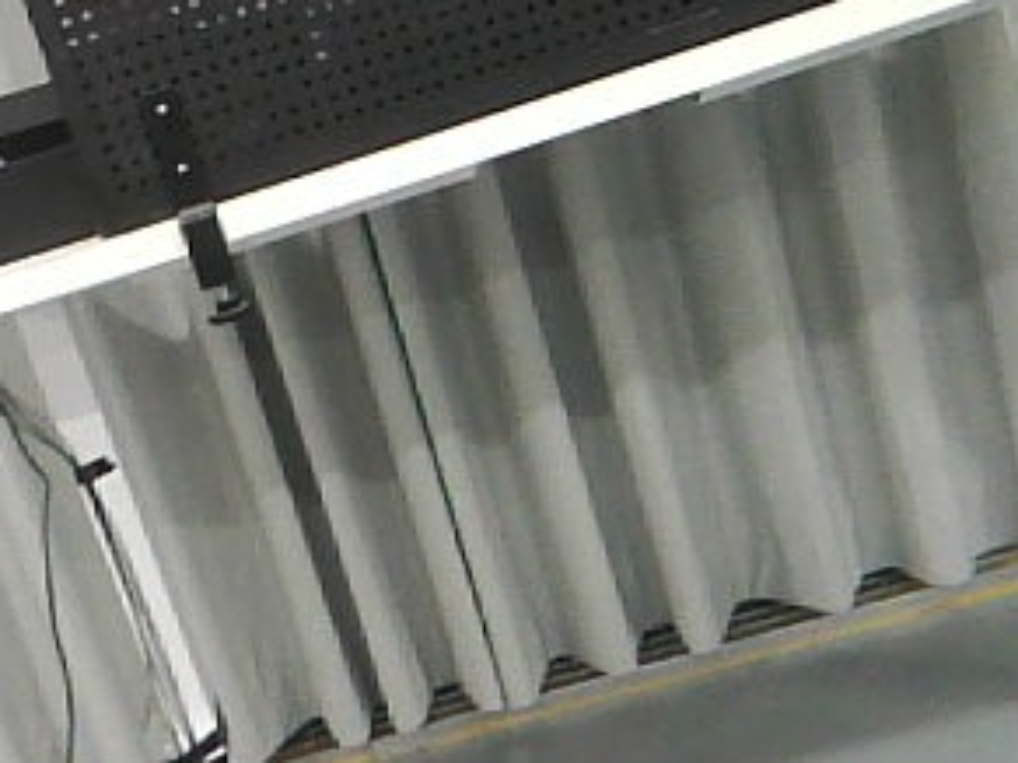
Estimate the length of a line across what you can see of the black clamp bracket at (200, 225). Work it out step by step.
Real size ≈ 17.6 cm
Opposite edges: (156, 96), (234, 320)
Size in pixels = √((234 − 156)² + (320 − 96)²) = 237 px
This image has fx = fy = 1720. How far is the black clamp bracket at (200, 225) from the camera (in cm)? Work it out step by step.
Distance from the camera = focal length × real size ÷ size in pixels = 1720 × 17.6 ÷ 237 = 127.7 cm
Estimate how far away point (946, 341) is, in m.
2.046
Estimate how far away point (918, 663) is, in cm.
201.7
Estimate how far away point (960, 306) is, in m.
2.035
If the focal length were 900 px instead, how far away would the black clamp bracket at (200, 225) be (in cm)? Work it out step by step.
Distance from the camera = focal length × real size ÷ size in pixels = 900 × 17.6 ÷ 237 = 66.8 cm
